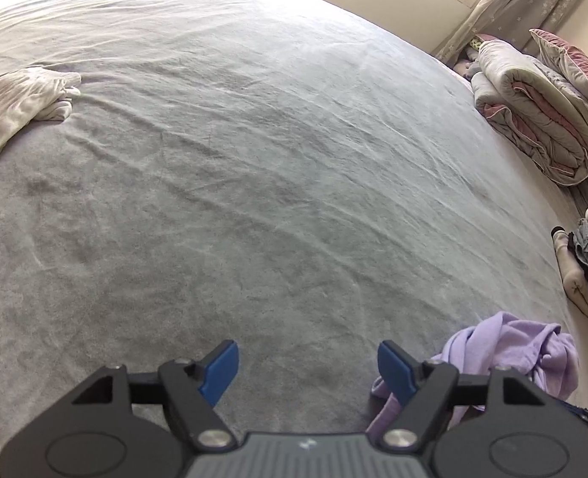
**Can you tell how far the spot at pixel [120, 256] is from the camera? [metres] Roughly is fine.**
0.19 metres.

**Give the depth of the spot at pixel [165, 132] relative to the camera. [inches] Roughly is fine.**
11 inches.

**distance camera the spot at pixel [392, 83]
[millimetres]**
628 millimetres.

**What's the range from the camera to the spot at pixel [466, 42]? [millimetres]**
1678 millimetres.

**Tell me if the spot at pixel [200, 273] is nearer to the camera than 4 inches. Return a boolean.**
False

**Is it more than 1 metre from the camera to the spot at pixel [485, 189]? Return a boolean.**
False

